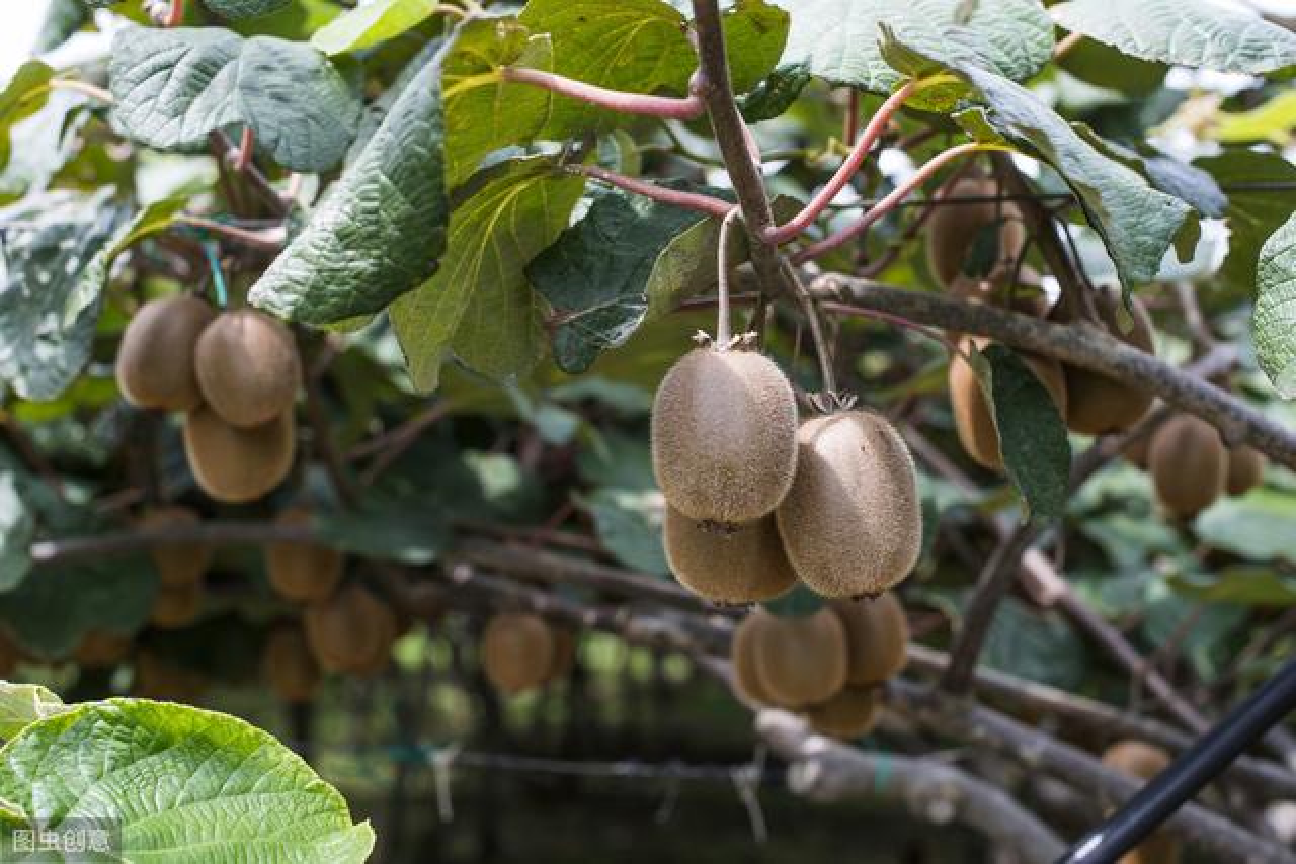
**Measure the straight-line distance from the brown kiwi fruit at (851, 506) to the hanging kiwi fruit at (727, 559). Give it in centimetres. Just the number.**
5.2

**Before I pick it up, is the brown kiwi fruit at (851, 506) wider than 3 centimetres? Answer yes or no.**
yes

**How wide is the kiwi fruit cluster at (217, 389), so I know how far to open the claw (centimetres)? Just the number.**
10.5

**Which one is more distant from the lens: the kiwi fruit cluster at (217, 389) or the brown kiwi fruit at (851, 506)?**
kiwi fruit cluster

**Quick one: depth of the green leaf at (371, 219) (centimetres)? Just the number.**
72.7

